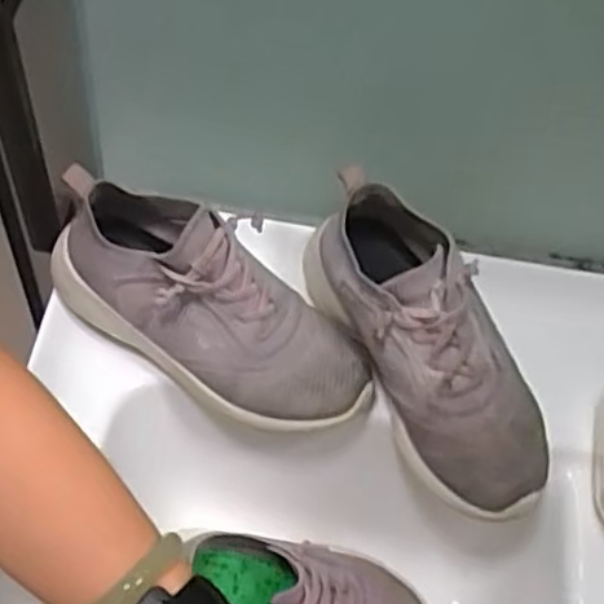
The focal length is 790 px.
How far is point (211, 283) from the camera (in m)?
0.470
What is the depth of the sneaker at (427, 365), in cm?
50.7
